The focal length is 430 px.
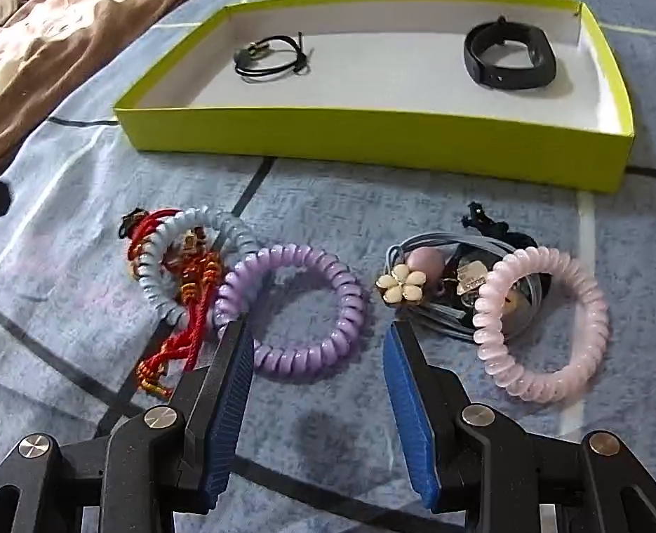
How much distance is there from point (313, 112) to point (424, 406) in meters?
0.136

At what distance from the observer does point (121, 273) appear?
7.55 inches

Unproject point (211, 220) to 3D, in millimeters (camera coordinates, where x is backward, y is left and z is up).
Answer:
(-177, 49, 19)

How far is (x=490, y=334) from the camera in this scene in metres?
0.123

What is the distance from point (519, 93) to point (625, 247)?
109mm

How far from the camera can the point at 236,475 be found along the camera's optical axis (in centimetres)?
12.9

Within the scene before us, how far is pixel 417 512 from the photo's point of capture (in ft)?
0.367

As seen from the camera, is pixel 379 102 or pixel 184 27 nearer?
pixel 379 102

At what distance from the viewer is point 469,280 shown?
0.146 m

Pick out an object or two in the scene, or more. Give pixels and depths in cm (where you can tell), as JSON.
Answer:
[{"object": "black cord bracelet", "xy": [269, 60]}, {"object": "pale blue coil ring", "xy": [177, 253]}, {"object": "lime-green tray", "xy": [375, 138], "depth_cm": 18.1}, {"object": "pink coil ring", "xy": [545, 319]}, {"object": "black band", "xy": [511, 60]}, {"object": "purple coil ring", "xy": [294, 309]}]

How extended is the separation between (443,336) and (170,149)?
0.185m

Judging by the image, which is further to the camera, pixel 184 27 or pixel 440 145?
pixel 184 27

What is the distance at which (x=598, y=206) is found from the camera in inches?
6.23

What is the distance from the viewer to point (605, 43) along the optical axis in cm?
17.2

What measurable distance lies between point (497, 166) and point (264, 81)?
16.7 centimetres

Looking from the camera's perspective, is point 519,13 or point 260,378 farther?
point 519,13

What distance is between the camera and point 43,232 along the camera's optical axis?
0.737 feet

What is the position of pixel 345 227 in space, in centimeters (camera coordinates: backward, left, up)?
(-18.0, -0.7, 1.6)
